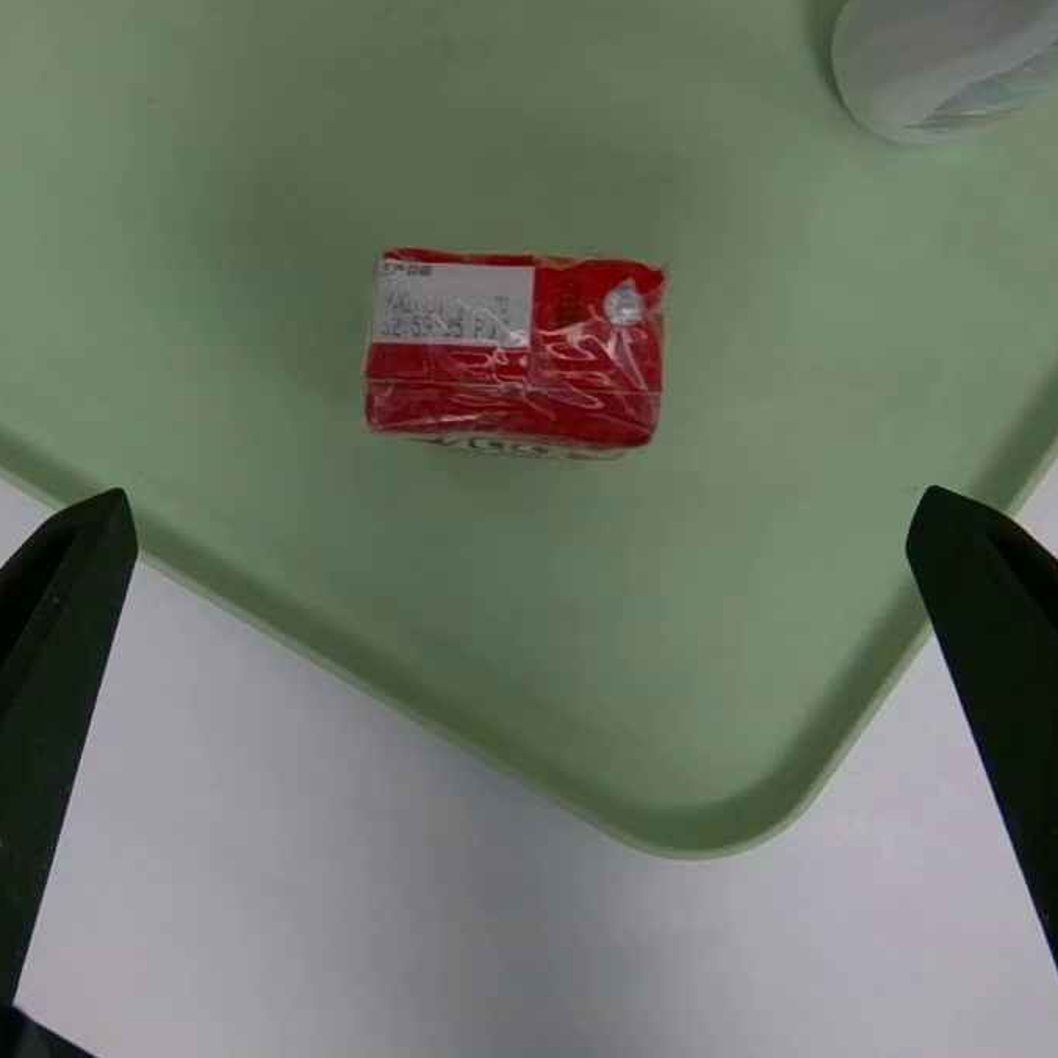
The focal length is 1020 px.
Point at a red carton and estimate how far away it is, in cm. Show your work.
Location: (517, 334)
Opposite edges: (369, 348), (661, 361)
Size in pixels = sqrt((661 - 369)^2 + (361 - 348)^2) = 292 px
Actual size: about 4.5 cm
Distance from the camera = focal length * actual size / size in pixels = 1020 * 4.5 / 292 = 15.7 cm
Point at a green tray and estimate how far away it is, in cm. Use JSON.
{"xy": [43, 204], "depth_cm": 24.9}
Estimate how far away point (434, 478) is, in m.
0.25
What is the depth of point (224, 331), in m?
0.25
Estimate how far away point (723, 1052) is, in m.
0.27
